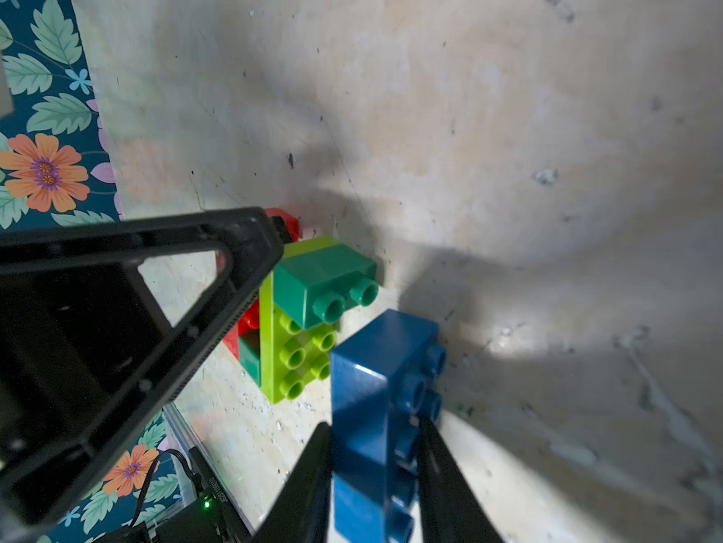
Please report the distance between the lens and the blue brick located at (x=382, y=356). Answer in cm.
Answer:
8.3 cm.
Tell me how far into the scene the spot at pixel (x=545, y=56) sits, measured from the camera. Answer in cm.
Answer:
6.2 cm.
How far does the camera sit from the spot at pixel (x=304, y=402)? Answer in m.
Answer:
0.178 m.
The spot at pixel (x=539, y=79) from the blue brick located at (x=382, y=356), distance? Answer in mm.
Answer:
71 mm.
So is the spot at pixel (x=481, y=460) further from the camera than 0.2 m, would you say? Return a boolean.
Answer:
False
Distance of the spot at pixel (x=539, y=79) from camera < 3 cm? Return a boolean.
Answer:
False
